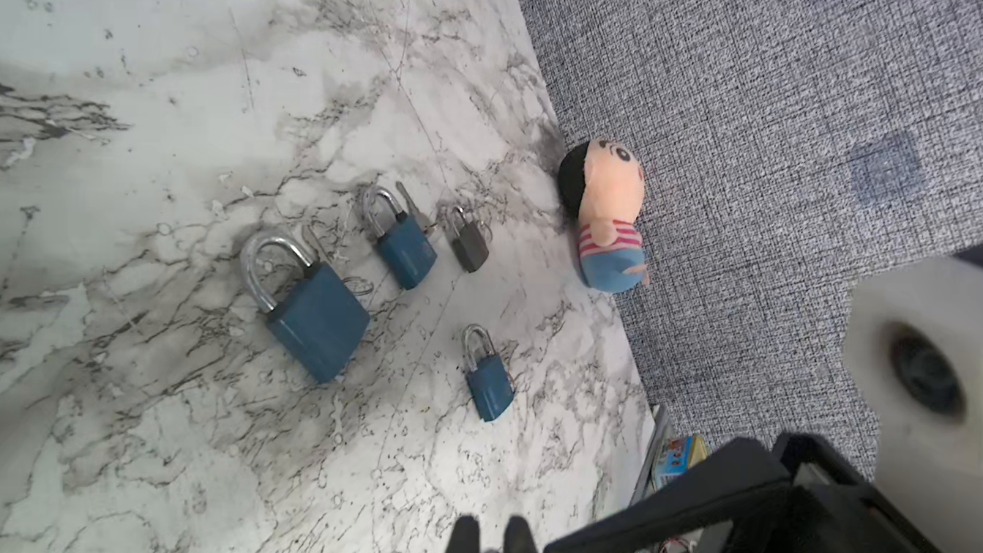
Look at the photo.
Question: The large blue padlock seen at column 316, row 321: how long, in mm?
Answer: 71 mm

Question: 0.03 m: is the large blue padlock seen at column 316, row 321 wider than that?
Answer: yep

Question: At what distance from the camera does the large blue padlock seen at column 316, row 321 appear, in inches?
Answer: 9 in

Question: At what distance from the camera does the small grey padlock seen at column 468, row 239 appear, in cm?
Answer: 39 cm

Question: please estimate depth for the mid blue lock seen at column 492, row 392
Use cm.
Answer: 35 cm

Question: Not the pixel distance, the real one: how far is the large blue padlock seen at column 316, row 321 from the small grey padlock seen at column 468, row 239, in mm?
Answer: 168 mm

